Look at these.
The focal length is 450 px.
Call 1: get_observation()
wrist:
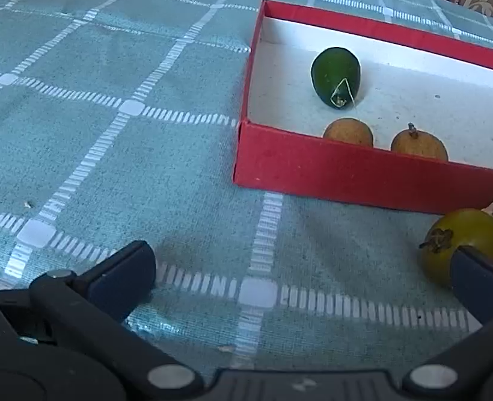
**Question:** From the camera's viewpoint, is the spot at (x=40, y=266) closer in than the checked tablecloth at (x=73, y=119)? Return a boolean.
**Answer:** true

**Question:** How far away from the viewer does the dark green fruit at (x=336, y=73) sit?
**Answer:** 25.0 cm

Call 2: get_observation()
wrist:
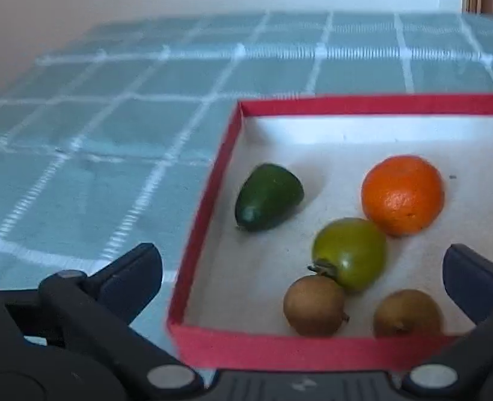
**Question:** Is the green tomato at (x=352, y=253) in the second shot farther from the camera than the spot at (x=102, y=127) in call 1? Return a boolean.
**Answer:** false

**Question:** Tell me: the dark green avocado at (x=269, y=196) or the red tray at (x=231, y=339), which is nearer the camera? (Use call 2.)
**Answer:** the red tray

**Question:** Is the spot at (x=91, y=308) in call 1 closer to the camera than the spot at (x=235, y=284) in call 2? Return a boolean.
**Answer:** true

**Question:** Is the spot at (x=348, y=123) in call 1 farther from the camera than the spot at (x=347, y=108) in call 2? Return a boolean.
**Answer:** false

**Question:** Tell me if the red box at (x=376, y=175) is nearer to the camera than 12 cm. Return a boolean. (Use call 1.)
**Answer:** false

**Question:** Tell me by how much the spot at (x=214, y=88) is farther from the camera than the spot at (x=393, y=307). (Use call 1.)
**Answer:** 11.0 cm

